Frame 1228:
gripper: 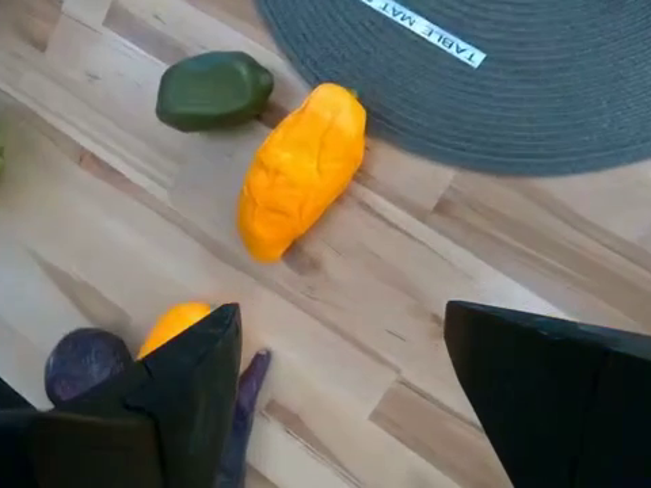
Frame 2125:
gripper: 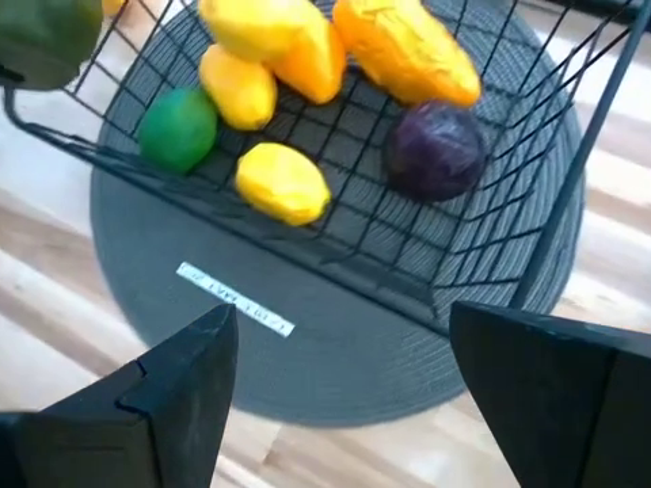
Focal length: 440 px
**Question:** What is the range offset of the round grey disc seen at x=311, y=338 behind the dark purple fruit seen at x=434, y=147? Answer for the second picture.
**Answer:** Something like 4.2 cm.

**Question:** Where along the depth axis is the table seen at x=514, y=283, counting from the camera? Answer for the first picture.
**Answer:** About 27.3 cm from the camera.

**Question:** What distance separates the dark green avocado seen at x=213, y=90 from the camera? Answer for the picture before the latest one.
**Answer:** The dark green avocado seen at x=213, y=90 sits about 26.4 cm away.

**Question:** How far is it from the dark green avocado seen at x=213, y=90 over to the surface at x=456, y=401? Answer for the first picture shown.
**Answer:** That's roughly 24.9 cm.

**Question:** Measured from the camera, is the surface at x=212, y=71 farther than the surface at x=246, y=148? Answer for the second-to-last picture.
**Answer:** no

